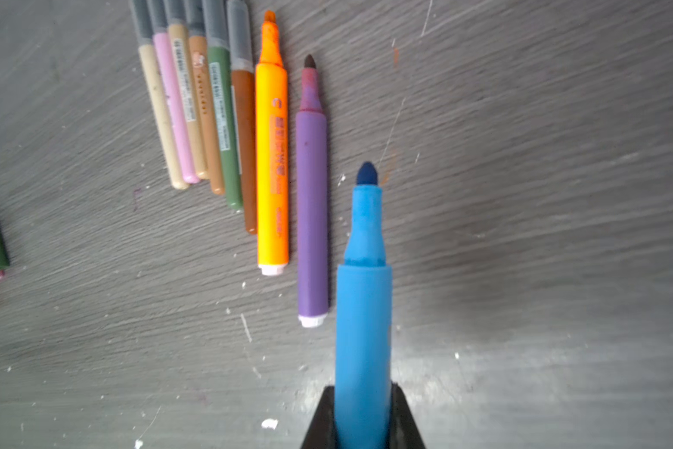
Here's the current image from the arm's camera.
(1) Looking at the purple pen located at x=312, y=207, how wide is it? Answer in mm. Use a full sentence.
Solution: The real-world width of the purple pen located at x=312, y=207 is close to 16 mm.
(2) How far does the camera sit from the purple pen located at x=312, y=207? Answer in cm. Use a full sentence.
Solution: From where the picture was taken, the purple pen located at x=312, y=207 is about 14.0 cm away.
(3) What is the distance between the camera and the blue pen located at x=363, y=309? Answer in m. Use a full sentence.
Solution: In this image, the depth of the blue pen located at x=363, y=309 is roughly 0.070 m.
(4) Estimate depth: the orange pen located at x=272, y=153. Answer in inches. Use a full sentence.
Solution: The distance between the lens and the orange pen located at x=272, y=153 is 5.6 in.
